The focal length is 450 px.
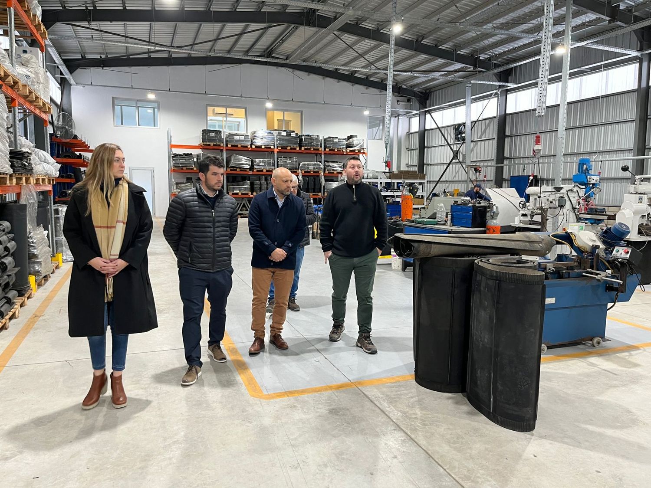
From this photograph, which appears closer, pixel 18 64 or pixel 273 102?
pixel 18 64

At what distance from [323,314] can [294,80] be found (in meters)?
18.6

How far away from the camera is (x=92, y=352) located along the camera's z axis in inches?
126

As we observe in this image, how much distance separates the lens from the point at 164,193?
799 inches

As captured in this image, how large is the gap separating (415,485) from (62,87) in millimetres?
20773

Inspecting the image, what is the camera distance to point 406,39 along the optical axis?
691 inches

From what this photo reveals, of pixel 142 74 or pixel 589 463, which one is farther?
pixel 142 74

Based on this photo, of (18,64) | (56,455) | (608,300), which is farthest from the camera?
(18,64)

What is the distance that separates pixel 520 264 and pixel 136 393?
301cm

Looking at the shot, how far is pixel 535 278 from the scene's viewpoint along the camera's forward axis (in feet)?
9.66

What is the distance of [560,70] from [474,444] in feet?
59.0

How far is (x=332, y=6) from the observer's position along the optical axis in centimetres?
1119

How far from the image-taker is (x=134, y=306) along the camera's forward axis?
3119mm

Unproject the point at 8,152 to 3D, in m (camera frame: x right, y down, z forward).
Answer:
(-3.75, -1.08, 5.35)

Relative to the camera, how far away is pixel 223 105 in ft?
69.3

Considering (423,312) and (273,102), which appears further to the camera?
(273,102)

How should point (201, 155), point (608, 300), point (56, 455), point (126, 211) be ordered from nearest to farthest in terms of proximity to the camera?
point (56, 455)
point (126, 211)
point (608, 300)
point (201, 155)

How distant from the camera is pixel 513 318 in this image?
299 centimetres

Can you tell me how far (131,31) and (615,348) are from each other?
57.9 feet

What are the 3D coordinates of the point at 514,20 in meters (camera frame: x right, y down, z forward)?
(6.33, -7.49, 15.12)

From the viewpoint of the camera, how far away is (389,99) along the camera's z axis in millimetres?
11844

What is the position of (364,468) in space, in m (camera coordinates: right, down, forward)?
(0.22, 1.28, 2.58)

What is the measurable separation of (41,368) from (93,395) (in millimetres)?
1076
